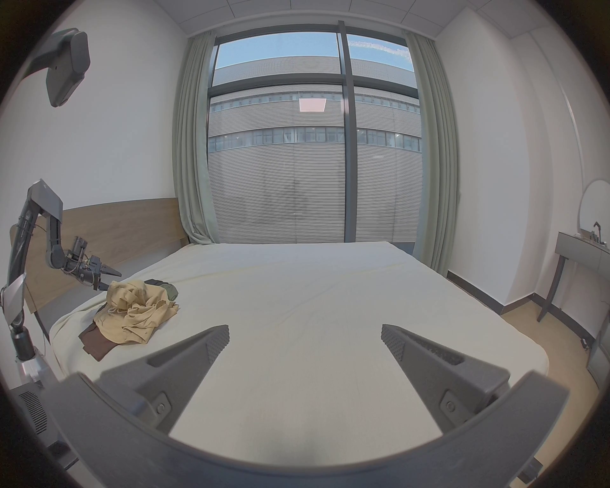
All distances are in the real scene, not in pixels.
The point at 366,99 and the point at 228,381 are 204.6 centimeters apart.
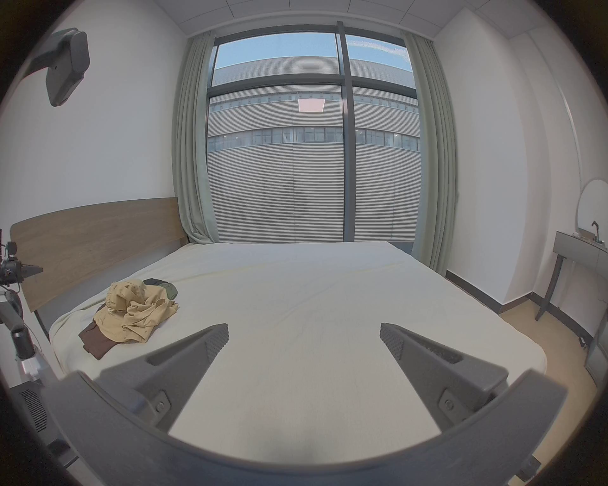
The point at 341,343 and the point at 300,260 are 66.4 centimeters apart.
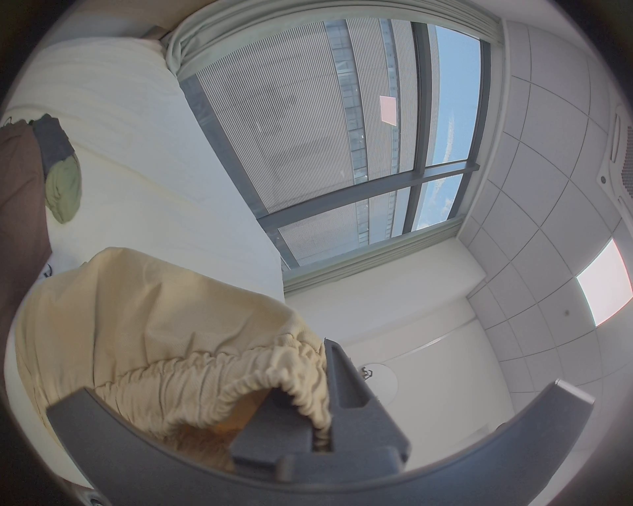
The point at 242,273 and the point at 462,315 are 312.2 centimeters apart.
